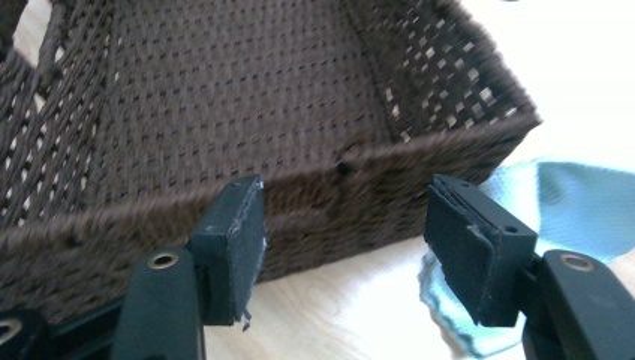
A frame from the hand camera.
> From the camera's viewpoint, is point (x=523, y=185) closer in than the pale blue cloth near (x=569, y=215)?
yes
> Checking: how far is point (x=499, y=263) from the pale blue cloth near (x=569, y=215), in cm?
19.0 cm
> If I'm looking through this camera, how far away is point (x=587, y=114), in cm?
29.0 cm
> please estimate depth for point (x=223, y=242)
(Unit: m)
0.069 m
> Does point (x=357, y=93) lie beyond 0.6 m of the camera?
no
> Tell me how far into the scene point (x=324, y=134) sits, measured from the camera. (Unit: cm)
27.4 cm
